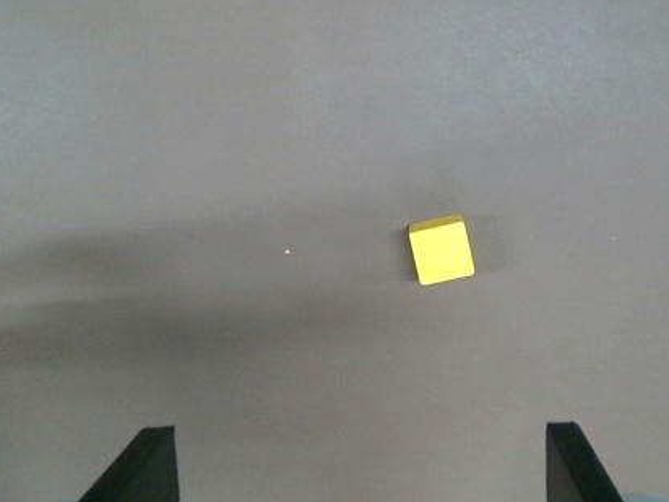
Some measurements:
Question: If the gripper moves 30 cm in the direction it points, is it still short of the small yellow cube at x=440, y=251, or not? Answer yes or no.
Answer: Yes

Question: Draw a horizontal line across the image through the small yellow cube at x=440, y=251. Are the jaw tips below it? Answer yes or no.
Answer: Yes.

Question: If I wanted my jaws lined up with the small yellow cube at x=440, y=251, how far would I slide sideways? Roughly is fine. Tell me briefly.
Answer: Measured left/right from the fingertips, the small yellow cube at x=440, y=251 sits 2 in right.

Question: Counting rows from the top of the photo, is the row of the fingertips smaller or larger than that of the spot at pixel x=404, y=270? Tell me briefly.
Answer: The row number is larger for the fingertips.

